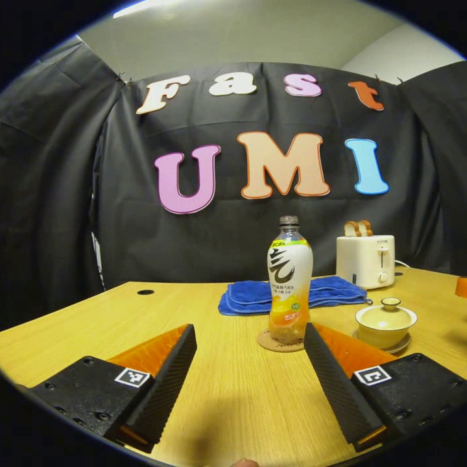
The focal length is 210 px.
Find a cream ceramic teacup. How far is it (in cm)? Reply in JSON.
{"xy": [386, 322], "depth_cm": 19.5}
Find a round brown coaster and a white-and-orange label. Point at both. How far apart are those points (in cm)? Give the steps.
Round brown coaster: pixel (270, 342), depth ≈ 26.7 cm
White-and-orange label: pixel (288, 285), depth ≈ 24.9 cm
Gap in the image plane ≈ 10.8 cm
Depth gap = 26.7 − 24.9 = 1.8 cm
Distance = √(gap in the image plane² + depth gap²) = √(10.8² + 1.8²) = 10.9 cm
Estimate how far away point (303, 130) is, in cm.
76.4
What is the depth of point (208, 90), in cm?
75.4
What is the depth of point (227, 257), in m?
0.753
